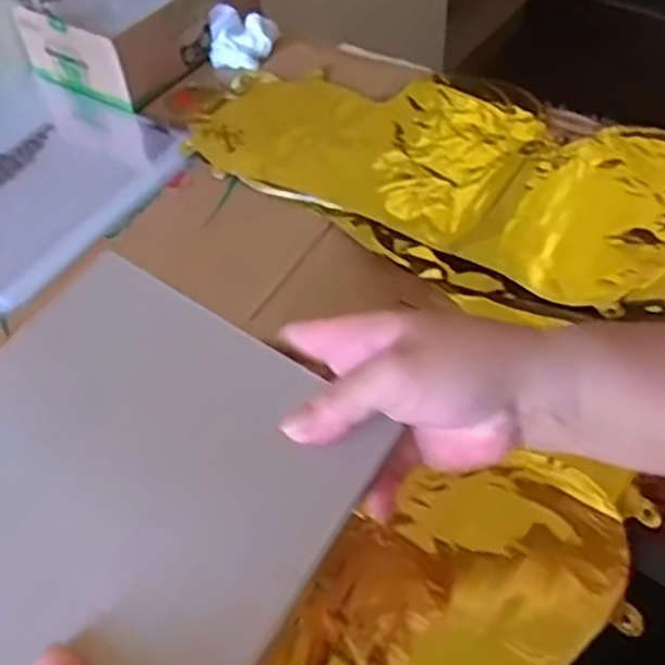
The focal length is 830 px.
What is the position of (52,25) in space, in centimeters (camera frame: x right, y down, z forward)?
(-23.2, -25.5, 67.0)

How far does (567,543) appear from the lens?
1.487 feet

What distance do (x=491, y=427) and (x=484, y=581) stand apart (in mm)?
134

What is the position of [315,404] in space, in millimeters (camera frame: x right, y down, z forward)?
(-7, 31, 354)

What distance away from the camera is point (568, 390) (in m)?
0.351

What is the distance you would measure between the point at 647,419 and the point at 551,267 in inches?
8.47

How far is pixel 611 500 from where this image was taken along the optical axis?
465 millimetres

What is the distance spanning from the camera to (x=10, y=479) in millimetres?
409

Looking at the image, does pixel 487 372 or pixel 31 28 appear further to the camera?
pixel 31 28

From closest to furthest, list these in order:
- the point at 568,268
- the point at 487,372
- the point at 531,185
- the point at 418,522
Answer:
the point at 487,372, the point at 418,522, the point at 568,268, the point at 531,185

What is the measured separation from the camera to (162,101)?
70.0 centimetres

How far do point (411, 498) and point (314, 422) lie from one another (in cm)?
13.4

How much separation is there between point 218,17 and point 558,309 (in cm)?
40.9

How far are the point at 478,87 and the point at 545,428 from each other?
0.414 m

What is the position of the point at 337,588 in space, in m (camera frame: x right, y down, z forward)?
(0.002, 0.130, 0.428)

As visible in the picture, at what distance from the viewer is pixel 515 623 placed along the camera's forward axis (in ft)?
1.383

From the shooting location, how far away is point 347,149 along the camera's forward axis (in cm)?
62.8

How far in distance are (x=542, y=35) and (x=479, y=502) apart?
1.695 m

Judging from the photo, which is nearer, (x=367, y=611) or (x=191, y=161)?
(x=367, y=611)

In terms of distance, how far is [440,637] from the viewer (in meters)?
0.414

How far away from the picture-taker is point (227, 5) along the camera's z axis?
2.358 feet

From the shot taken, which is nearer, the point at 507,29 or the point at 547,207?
the point at 547,207

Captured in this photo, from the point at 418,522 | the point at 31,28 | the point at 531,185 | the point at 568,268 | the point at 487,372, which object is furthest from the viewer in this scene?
the point at 31,28
